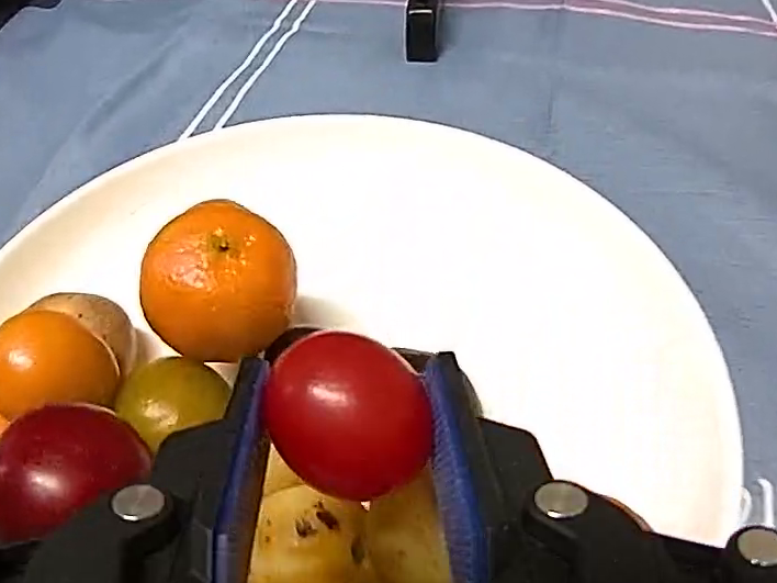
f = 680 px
What gripper opening do I need for the red tomato seen at (346, 410) (cm)?
Around 2.6 cm across.
For this photo, is the white plate or the red tomato seen at (346, 410) closer to the camera?
That's the red tomato.
